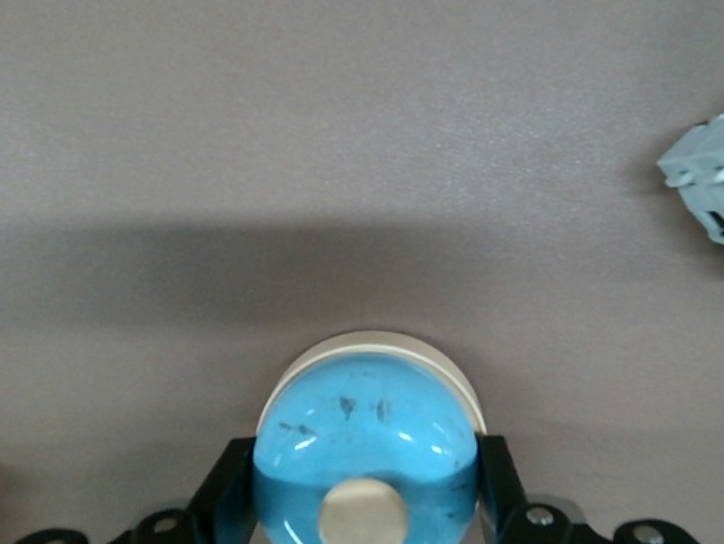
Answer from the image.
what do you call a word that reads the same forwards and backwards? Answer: it's called a palindrome.
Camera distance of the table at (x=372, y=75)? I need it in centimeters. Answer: 16 cm
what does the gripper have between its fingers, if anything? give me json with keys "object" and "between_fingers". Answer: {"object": "shiny blue rounded object with a cream rim", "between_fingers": true}
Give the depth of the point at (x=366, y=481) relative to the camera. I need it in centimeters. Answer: 13 cm
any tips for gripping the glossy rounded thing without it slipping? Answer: grip both sides evenly, squeeze gently
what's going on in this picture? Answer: a shiny blue rounded object with a cream rim and a cream circle on it sits between two black gripper fingers over a plain greyish surface, with part of a pale blue-grey object at the right edge.
